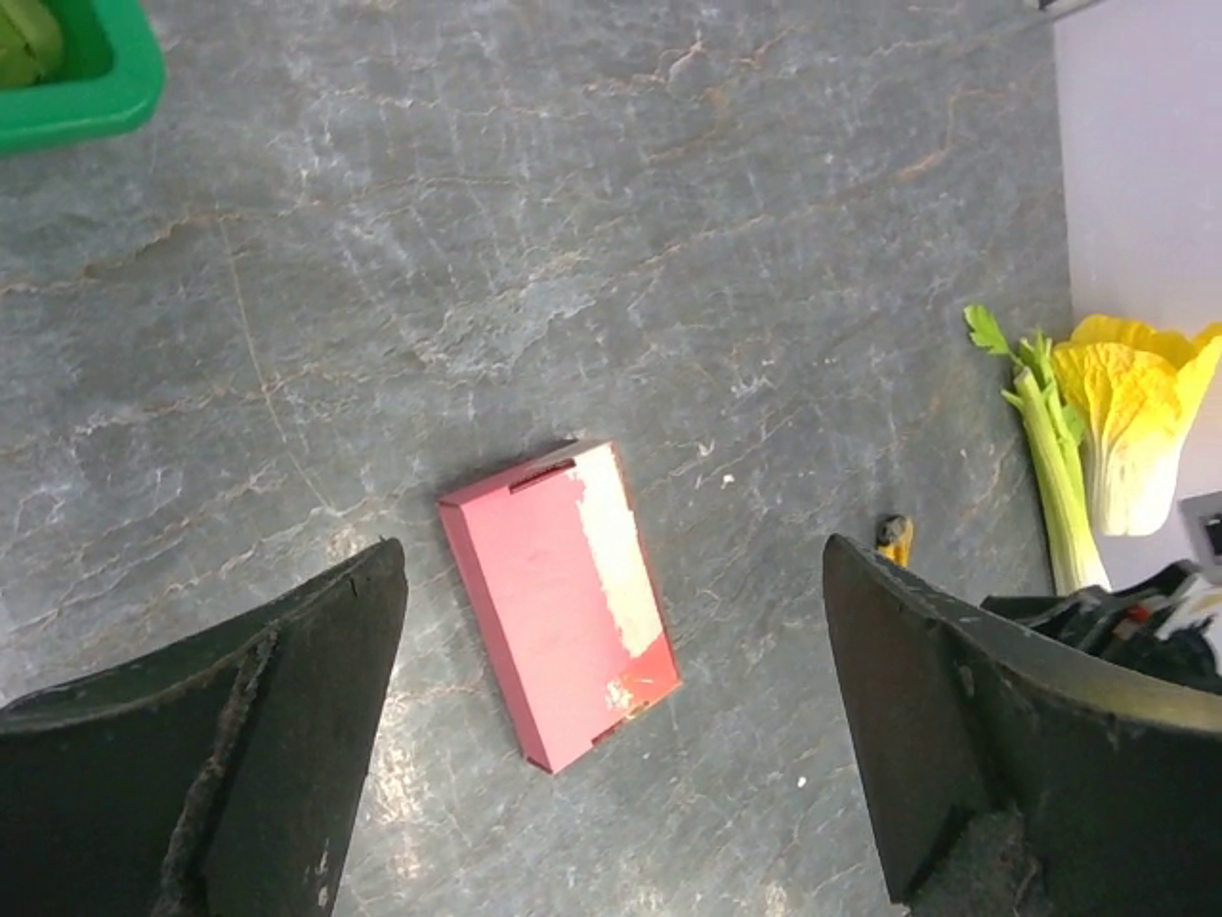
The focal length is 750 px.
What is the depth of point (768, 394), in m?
0.45
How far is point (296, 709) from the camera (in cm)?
9.8
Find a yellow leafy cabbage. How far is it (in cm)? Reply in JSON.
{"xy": [1135, 381], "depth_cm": 62.8}
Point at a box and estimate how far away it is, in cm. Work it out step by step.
Position in the image: (545, 543)
Opposite edges: (521, 466), (612, 728)
Span in pixels = sqrt((612 - 521)**2 + (728 - 466)**2) = 277 px
Actual span ~ 12.8 cm
Distance = focal length * actual span / span in pixels = 750 * 12.8 / 277 = 34.7 cm
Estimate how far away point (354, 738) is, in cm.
11.9
